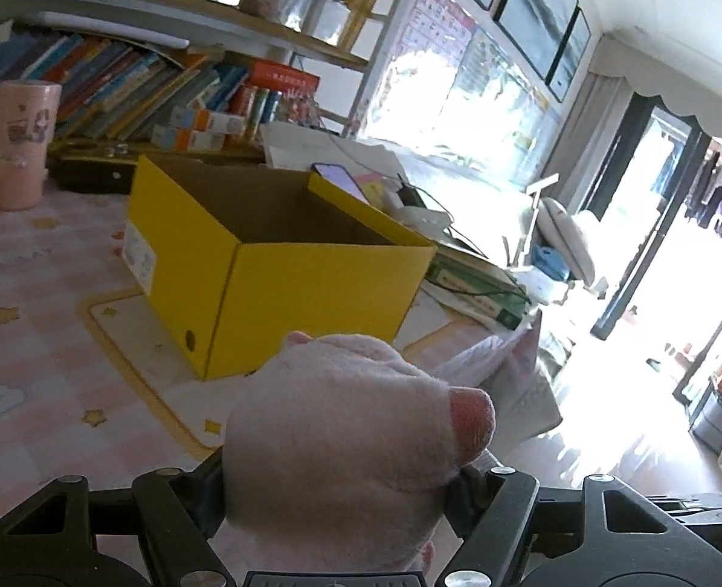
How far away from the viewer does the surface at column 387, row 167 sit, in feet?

Approx. 3.2 ft

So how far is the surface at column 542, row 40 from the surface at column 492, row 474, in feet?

Approx. 9.5 ft

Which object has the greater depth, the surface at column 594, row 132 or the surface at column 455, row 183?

The surface at column 594, row 132

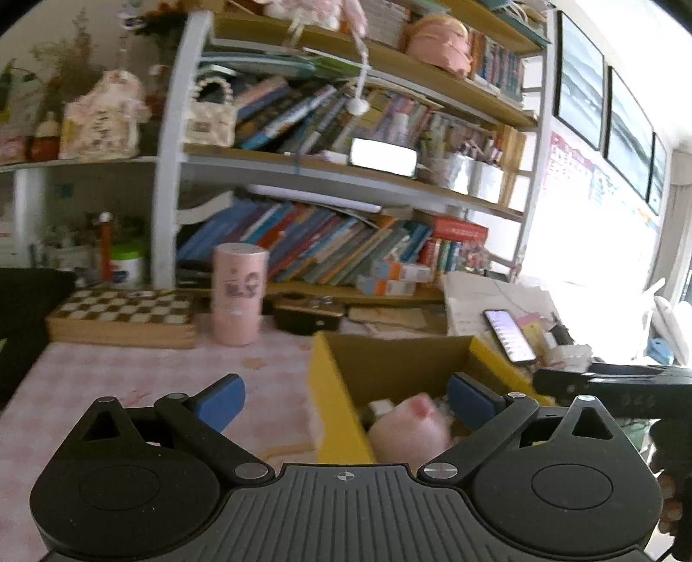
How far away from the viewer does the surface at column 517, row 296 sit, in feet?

Approx. 2.4 ft

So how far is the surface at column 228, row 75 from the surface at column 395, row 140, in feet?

Approx. 1.3 ft

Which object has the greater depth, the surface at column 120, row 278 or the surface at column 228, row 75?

The surface at column 120, row 278

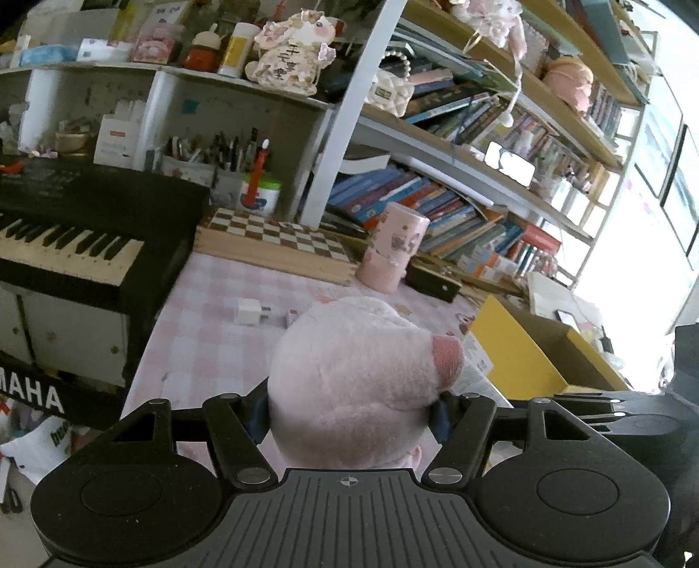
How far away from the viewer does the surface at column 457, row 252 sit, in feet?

Approx. 2.9 ft

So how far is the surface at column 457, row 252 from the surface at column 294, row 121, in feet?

Approx. 1.9 ft

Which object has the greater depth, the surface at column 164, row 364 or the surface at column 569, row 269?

The surface at column 569, row 269

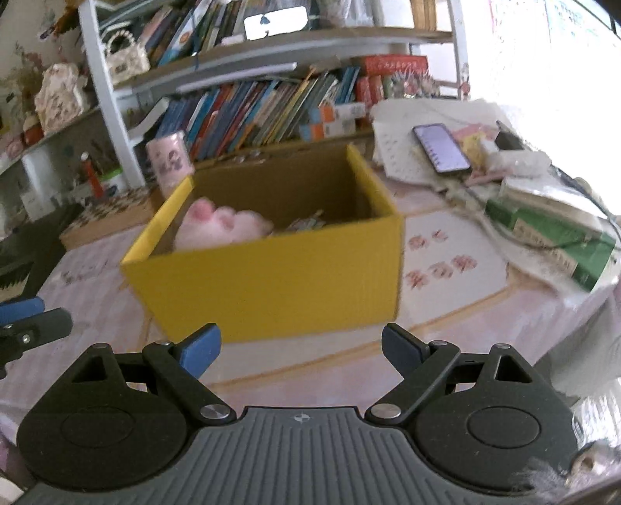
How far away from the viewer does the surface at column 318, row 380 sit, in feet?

Approx. 0.8 ft

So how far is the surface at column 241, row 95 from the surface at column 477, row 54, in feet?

Approx. 3.2 ft

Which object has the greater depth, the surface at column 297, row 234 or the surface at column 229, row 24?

The surface at column 229, row 24

